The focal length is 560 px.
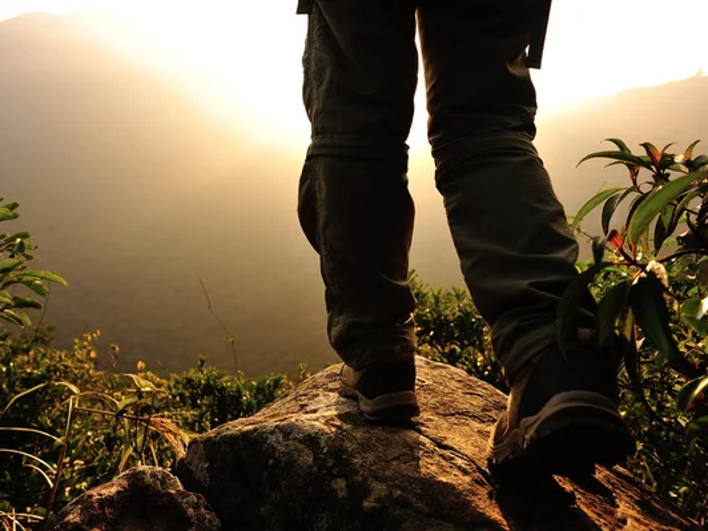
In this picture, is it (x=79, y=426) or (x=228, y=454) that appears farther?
(x=79, y=426)

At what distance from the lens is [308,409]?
1554 mm

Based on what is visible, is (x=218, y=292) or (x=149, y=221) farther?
(x=149, y=221)

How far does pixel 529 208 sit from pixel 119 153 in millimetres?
54767

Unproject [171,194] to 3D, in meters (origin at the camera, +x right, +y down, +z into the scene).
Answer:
(-15.32, -5.91, 46.44)

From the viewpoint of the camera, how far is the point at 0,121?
1954 inches

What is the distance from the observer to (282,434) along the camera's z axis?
1285 millimetres

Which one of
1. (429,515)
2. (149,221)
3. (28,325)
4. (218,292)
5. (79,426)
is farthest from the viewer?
(149,221)

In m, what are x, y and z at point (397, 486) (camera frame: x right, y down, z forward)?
(0.09, 0.45, 1.14)

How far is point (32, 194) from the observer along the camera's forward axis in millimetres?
42312

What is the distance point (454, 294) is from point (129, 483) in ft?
8.22

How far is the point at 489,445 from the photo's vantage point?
3.99 feet

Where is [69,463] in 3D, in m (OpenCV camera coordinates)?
(-1.08, 0.76, 2.11)

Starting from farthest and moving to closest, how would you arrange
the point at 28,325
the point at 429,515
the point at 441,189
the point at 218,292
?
the point at 218,292 > the point at 28,325 > the point at 441,189 > the point at 429,515

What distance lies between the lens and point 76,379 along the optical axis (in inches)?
128

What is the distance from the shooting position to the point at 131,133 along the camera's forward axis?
2089 inches

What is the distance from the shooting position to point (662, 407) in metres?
2.06

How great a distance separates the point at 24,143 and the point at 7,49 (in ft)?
62.8

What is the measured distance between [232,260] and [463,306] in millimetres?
34197

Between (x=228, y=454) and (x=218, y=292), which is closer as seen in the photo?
(x=228, y=454)

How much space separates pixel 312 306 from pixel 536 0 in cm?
3087

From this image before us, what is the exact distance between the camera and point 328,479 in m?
1.18

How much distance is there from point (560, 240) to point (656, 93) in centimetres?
2723
